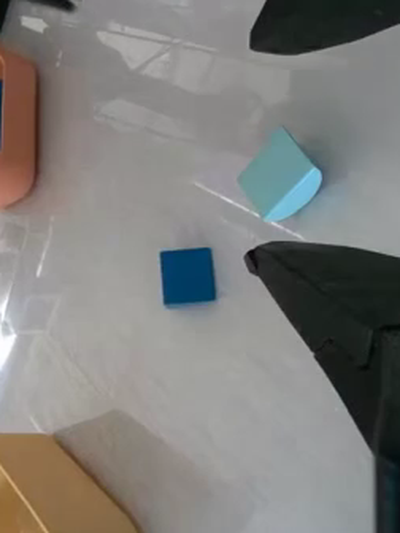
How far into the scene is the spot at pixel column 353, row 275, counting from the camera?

About 7.9 centimeters.

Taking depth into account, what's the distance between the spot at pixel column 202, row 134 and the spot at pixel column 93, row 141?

Roughly 12.3 centimeters in a straight line.

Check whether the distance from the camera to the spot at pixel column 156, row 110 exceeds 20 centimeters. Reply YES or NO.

YES

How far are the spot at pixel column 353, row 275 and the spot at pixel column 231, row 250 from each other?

Around 20.2 centimeters, point to point.

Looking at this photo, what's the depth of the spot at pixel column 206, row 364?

I'd estimate 28.6 centimeters.

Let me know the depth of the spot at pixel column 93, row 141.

39.2 centimeters.

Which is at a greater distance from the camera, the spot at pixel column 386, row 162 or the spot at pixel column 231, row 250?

The spot at pixel column 231, row 250 is deeper.

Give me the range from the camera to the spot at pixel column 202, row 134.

It's about 30.6 centimeters away.

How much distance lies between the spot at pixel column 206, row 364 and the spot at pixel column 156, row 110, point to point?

Straight line: 17.0 centimeters.

